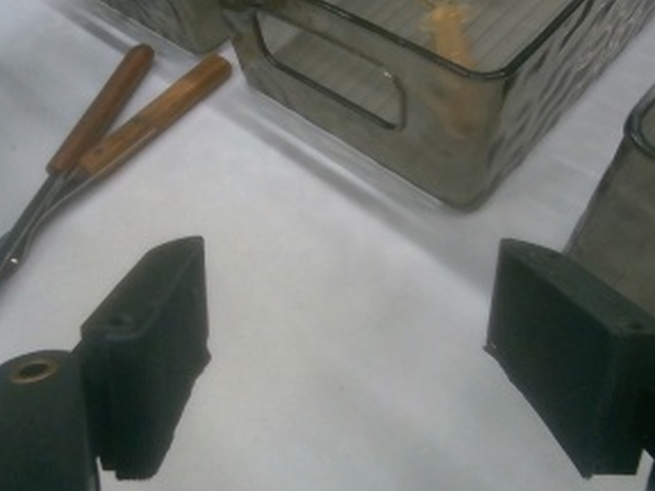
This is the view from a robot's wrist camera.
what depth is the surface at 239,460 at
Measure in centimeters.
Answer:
Estimated at 17.7 centimeters.
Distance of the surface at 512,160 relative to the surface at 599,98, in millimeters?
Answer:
63 millimeters
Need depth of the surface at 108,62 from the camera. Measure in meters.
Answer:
Close to 0.303 meters.
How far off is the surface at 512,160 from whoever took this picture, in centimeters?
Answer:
About 20.9 centimeters.
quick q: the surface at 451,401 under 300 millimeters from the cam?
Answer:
yes
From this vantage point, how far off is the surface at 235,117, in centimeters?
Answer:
I'd say 26.2 centimeters.
